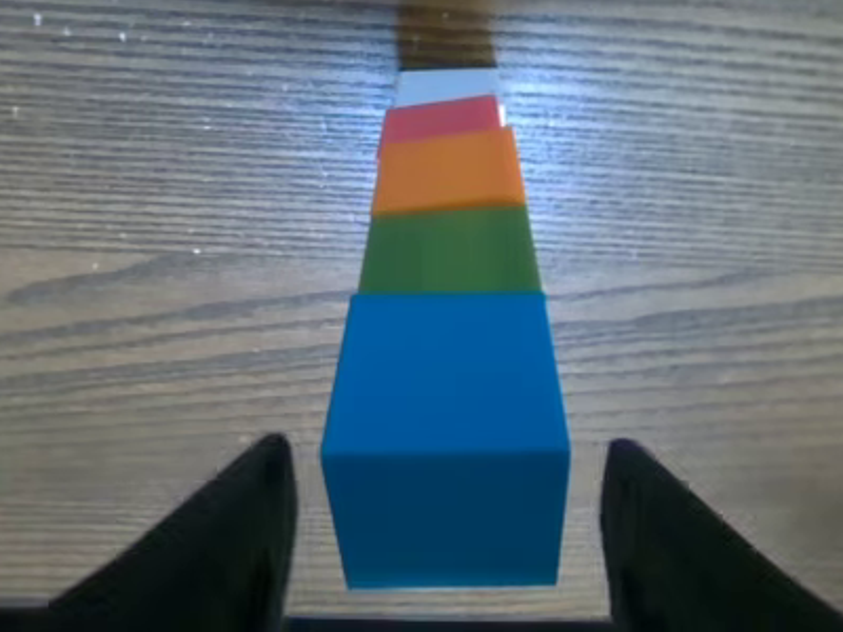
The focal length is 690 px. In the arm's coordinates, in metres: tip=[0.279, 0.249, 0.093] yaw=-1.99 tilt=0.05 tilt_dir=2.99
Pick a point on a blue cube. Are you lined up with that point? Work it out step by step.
Blue cube: pixel (445, 443)
Spot straight below the gripper: (452, 471)
Error right in the picture ≈ 0.000 m
Error up in the picture ≈ 0.021 m
Picture right, in the arm's axes = (cos(yaw), sin(yaw)) = (cos(-1.99), sin(-1.99)) = (-0.407, -0.913)
Picture up, in the arm's axes = (-sin(yaw), cos(yaw)) = (0.913, -0.407)
Move = error right · picture right + error up · picture up = 0.000 · (-0.407, -0.913) + 0.021 · (0.913, -0.407) = (0.019, -0.009) m
New position = tip + move = (0.279, 0.249) + (0.019, -0.009) = (0.298, 0.240) m
Length of the move = √(0.019² + (-0.009)²) = 0.021 m
Lined up (within 0.02 m)? 0.021 ≥ 0.02, so no
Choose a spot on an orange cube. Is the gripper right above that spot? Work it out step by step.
Orange cube: pixel (445, 171)
Spot straight below the gripper: (452, 471)
Error right in the picture ≈ -0.002 m
Error up in the picture ≈ 0.026 m
Picture right, in the arm's axes = (cos(yaw), sin(yaw)) = (cos(-1.99), sin(-1.99)) = (-0.407, -0.913)
Picture up, in the arm's axes = (-sin(yaw), cos(yaw)) = (0.913, -0.407)
Move = error right · picture right + error up · picture up = -0.002 · (-0.407, -0.913) + 0.026 · (0.913, -0.407) = (0.025, -0.009) m
New position = tip + move = (0.279, 0.249) + (0.025, -0.009) = (0.304, 0.240) m
Length of the move = √(0.025² + (-0.009)²) = 0.027 m
Lined up (within 0.02 m)? 0.027 ≥ 0.02, so no
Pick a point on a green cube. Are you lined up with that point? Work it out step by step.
Green cube: pixel (449, 251)
Spot straight below the gripper: (452, 471)
Error right in the picture ≈ -0.001 m
Error up in the picture ≈ 0.025 m
Picture right, in the arm's axes = (cos(yaw), sin(yaw)) = (cos(-1.99), sin(-1.99)) = (-0.407, -0.913)
Picture up, in the arm's axes = (-sin(yaw), cos(yaw)) = (0.913, -0.407)
Move = error right · picture right + error up · picture up = -0.001 · (-0.407, -0.913) + 0.025 · (0.913, -0.407) = (0.023, -0.009) m
New position = tip + move = (0.279, 0.249) + (0.023, -0.009) = (0.302, 0.240) m
Length of the move = √(0.023² + (-0.009)²) = 0.025 m
Lined up (within 0.02 m)? 0.025 ≥ 0.02, so no
